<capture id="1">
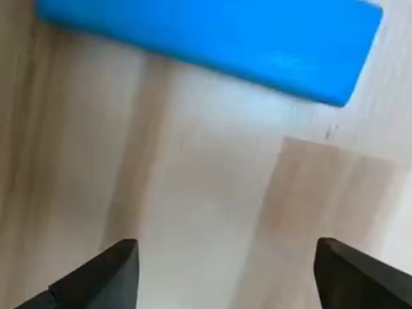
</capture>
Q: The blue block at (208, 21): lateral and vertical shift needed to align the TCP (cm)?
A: 0.6 left, then 5.9 up
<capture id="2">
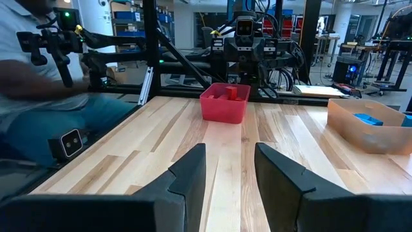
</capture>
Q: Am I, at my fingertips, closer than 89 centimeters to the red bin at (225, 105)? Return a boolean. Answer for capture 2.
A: true
